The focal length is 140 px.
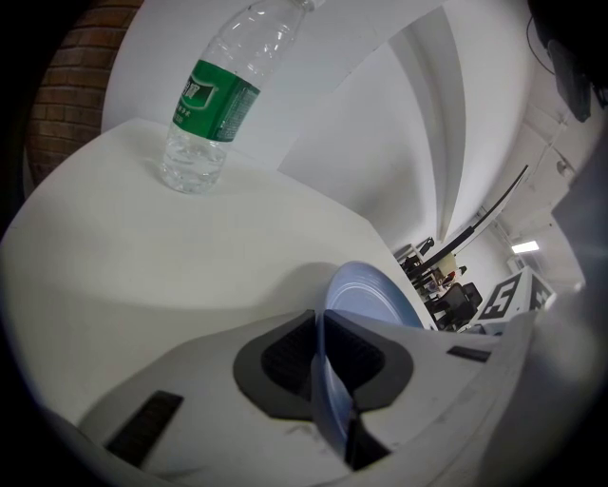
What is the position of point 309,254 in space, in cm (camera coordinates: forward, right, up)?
(21.8, -0.2, -2.3)

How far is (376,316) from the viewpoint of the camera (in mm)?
181

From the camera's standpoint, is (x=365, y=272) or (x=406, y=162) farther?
(x=406, y=162)

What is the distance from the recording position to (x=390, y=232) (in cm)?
142.1

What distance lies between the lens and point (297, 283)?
0.543 ft

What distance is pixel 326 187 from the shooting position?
0.665m

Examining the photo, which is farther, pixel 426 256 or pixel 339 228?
pixel 426 256

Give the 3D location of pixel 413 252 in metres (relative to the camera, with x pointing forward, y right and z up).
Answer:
(2.542, 2.088, -0.268)

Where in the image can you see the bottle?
(214, 106)

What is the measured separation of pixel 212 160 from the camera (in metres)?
0.130

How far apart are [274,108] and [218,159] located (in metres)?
0.237

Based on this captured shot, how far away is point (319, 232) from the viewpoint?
0.285 meters

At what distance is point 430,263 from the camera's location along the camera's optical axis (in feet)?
2.107

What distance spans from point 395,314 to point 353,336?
0.196m

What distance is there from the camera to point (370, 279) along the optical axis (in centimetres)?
20.2

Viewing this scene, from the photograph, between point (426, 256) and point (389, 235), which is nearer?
point (389, 235)

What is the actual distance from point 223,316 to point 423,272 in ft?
2.975

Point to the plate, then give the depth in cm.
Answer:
(366, 296), 19.2 cm

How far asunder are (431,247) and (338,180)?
341.1 centimetres
